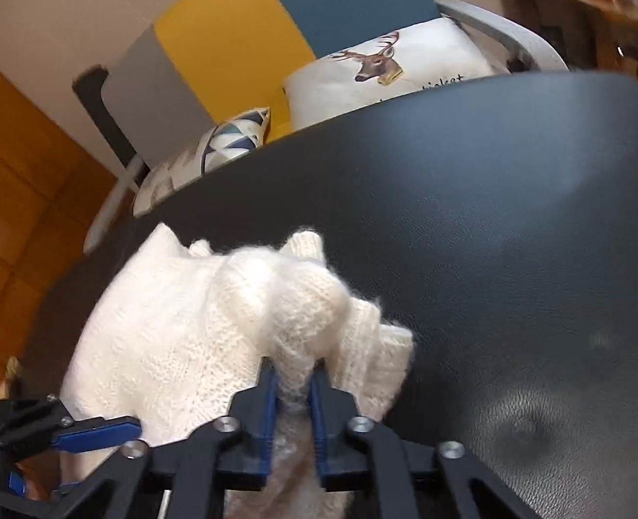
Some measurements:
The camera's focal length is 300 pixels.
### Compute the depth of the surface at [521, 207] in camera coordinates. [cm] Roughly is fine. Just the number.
16

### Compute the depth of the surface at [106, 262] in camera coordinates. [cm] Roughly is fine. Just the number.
45

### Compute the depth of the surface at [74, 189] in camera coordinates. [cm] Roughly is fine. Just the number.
108

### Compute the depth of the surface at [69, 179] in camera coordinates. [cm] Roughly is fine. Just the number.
106

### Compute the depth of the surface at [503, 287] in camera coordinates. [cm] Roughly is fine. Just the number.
14

